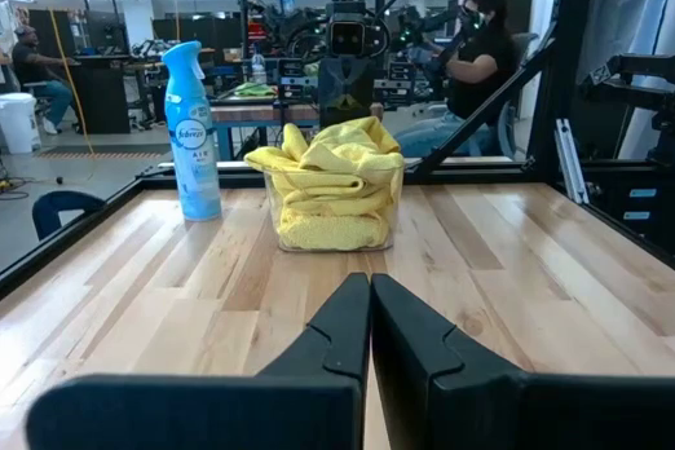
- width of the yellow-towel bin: 16.4 centimetres.
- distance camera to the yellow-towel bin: 49.5 centimetres.
